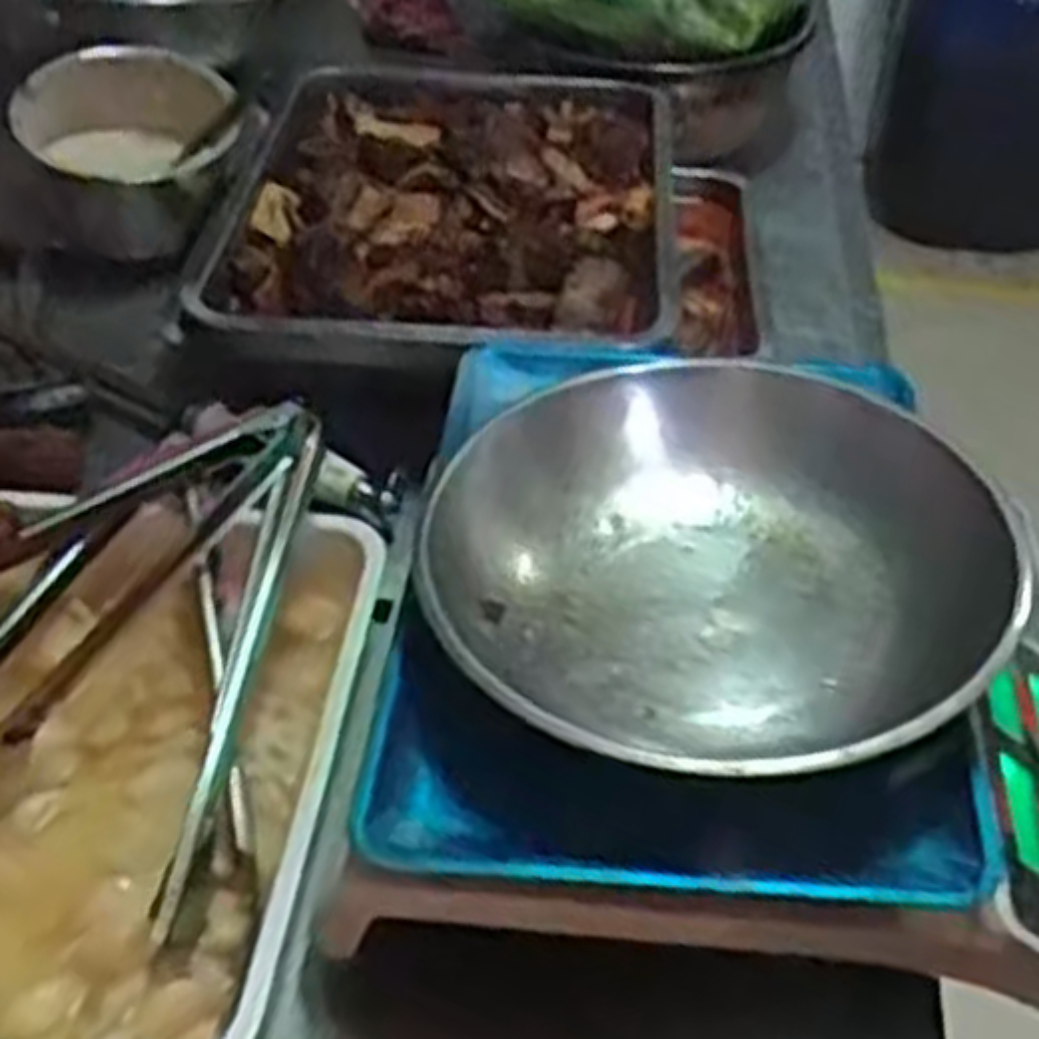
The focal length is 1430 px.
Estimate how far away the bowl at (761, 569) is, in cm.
60.6
